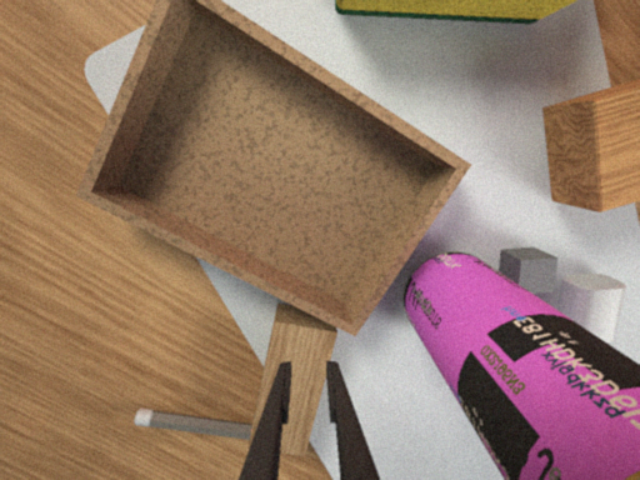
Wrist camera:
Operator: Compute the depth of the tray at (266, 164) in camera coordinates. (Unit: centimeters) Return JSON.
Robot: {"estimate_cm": 17.1}
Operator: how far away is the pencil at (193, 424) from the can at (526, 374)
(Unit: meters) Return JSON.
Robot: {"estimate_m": 0.190}
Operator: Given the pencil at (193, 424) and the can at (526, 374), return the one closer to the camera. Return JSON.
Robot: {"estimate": "can"}
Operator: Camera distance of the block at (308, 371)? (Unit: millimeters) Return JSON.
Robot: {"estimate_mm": 184}
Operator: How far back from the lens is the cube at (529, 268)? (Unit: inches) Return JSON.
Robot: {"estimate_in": 6.9}
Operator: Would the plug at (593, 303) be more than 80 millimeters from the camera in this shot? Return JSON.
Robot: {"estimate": true}
